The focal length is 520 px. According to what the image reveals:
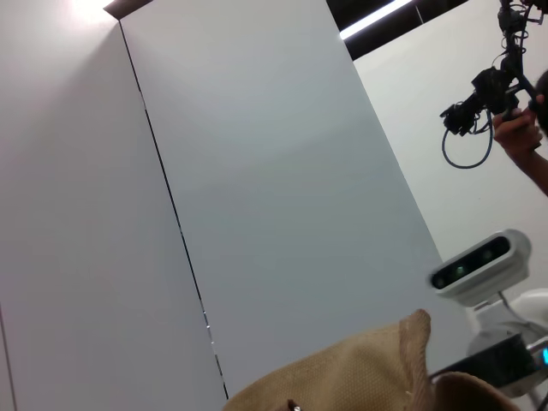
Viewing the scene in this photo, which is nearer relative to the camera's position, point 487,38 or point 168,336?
point 168,336

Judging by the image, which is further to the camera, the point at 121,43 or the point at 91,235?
the point at 121,43

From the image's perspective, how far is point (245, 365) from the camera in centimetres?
88.5

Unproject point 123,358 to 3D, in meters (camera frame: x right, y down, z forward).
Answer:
(-0.199, 0.208, 0.724)

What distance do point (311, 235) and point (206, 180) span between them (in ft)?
0.75

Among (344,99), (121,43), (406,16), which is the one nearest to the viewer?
(344,99)

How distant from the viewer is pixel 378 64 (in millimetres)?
2951

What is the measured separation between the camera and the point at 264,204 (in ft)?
3.02

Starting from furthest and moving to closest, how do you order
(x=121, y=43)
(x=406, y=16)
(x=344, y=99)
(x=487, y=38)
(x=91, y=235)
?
(x=406, y=16), (x=487, y=38), (x=121, y=43), (x=344, y=99), (x=91, y=235)

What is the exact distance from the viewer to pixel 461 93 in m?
2.70

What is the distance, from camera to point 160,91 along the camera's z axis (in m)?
1.03

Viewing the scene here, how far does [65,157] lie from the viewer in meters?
0.78

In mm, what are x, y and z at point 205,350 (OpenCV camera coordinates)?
(-106, 243, 891)

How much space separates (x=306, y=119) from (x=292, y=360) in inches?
16.17

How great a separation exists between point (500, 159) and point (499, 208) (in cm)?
24.2

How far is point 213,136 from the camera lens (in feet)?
3.21

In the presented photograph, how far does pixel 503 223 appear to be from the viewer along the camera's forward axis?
2.45m

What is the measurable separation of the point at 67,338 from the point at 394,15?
366.7cm

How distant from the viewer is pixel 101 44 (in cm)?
99.7

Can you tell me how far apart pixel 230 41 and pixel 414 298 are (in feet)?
1.89

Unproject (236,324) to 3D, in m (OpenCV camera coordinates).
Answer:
(-0.055, 0.201, 0.903)

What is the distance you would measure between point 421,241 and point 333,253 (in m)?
0.14

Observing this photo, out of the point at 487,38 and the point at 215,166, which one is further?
the point at 487,38
